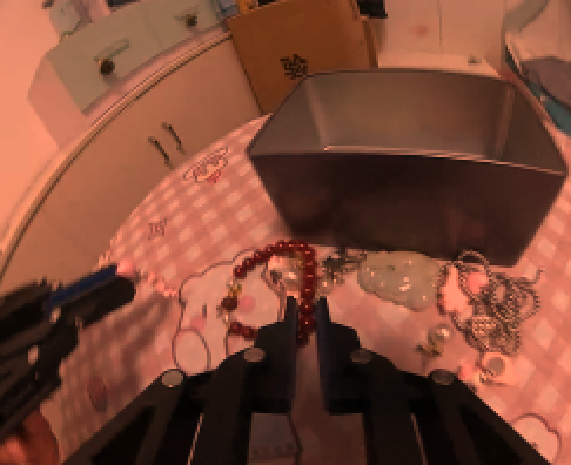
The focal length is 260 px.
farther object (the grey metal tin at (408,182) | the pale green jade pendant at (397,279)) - the pale green jade pendant
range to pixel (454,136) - 152 mm
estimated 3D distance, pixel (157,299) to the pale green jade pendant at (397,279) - 158 mm
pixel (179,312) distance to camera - 158 mm
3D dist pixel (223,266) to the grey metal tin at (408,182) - 123 mm
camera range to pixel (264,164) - 116 mm
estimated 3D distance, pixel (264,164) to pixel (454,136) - 139 mm
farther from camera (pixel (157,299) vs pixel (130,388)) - pixel (157,299)
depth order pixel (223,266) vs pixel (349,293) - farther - pixel (223,266)
